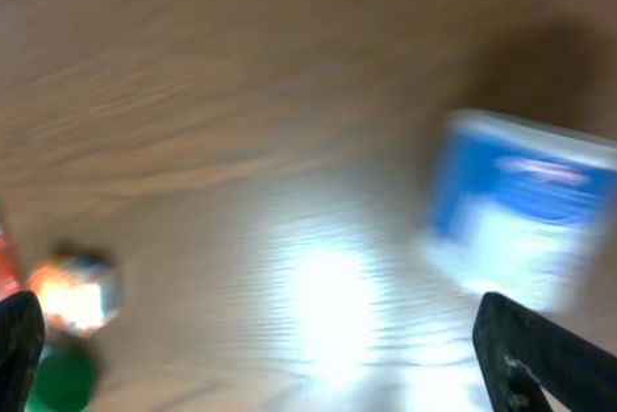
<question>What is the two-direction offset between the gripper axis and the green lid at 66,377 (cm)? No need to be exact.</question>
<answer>Left: 19 cm; down: 29 cm</answer>
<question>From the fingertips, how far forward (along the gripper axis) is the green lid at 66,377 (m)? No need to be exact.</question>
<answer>Approximately 0.23 m</answer>
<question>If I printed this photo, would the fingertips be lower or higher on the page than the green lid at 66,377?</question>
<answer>Higher</answer>
